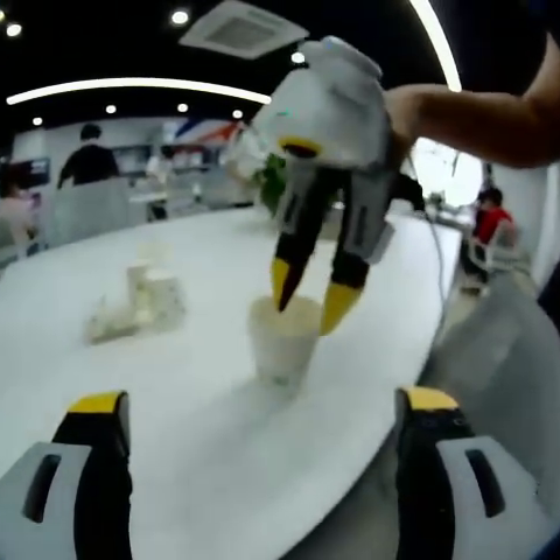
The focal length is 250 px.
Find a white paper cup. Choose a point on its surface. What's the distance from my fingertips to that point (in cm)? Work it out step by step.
Where the fingertips would meet: at (250, 382), depth ≈ 12.4 cm
White paper cup: at (282, 337), depth ≈ 19.8 cm
Ahead = object depth - fingertip depth = 19.8 - 12.4 = 7.4 cm
Right of the fingertips ≈ 2.5 cm
Down from the fingertips ≈ -0.9 cm
Straight-line distance = √(ahead² + right² + down²) = √(7.4² + 2.5² + (-0.9)²) = 7.9 cm
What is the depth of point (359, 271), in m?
0.162
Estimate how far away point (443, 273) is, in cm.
58.1
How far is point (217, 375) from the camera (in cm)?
27.5
